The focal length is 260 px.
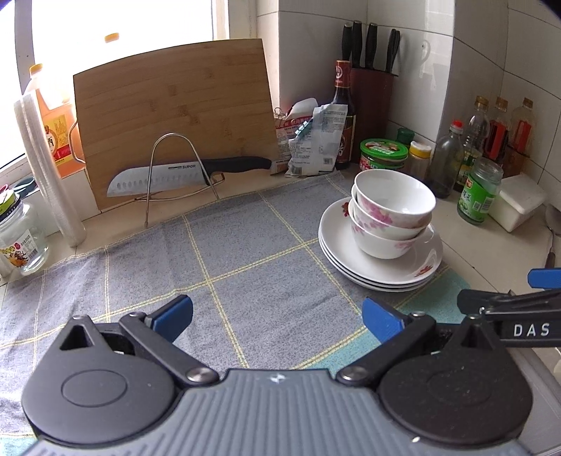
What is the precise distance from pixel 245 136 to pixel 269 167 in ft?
0.235

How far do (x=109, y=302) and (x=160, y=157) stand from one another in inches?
9.55

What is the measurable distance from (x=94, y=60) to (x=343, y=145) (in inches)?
21.54

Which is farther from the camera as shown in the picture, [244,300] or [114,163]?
[114,163]

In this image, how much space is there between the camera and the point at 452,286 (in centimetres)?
31.6

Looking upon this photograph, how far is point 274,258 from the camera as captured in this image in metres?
0.367

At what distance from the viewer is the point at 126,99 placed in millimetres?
333

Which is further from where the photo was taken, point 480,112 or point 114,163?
point 480,112

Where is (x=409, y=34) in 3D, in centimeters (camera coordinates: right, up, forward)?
(29.0, 44.4, 39.2)

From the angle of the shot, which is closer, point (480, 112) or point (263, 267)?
point (263, 267)

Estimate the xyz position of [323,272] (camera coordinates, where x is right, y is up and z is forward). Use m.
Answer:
(0.061, -0.049, 0.346)

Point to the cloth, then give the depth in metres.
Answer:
(252, 253), 0.375 metres

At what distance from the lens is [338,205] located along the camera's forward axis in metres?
0.389

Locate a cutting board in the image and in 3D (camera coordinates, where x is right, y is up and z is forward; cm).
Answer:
[175, 116], at (-17.2, 20.0, 38.2)

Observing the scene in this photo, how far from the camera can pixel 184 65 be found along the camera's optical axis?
355 millimetres

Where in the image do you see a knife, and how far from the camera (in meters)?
(182,174), 0.412 meters

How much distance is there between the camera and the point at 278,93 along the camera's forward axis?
0.512 meters

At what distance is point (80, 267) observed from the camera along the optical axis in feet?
1.107

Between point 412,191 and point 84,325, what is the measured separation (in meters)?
0.369

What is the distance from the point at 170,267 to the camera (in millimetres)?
348
